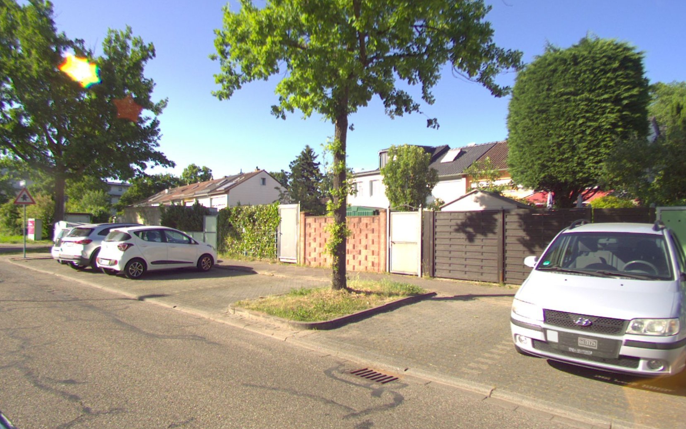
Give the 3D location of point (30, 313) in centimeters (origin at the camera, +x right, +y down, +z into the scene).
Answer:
(-598, 185, 768)

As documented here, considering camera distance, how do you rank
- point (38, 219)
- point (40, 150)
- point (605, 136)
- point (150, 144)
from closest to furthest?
point (605, 136)
point (150, 144)
point (40, 150)
point (38, 219)

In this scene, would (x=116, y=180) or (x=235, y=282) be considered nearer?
(x=235, y=282)

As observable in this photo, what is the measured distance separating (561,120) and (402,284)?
8.48 metres

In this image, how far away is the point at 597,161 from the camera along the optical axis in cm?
1462

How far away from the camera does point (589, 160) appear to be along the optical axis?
1462 centimetres

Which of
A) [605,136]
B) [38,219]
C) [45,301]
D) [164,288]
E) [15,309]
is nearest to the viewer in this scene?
[15,309]

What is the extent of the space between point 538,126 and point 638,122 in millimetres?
3051

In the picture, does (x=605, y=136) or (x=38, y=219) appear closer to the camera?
(x=605, y=136)

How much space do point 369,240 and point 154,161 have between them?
1328 cm

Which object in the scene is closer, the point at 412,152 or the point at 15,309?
the point at 15,309

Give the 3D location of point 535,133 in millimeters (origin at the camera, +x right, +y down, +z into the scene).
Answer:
(7046, -2874, 15481)

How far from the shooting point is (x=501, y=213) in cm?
1075

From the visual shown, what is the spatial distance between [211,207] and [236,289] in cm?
4237

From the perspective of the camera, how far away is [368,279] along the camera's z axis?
42.2 feet

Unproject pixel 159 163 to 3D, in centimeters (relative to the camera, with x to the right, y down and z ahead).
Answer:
(-933, -252, 2067)

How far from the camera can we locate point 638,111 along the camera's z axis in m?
14.7

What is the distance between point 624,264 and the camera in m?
6.75

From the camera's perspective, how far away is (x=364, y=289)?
10.6 meters

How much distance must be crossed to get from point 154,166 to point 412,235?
14564 mm

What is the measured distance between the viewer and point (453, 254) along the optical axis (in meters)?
11.3

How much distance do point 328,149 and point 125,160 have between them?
15.8 meters

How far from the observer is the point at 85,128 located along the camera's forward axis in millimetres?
19337
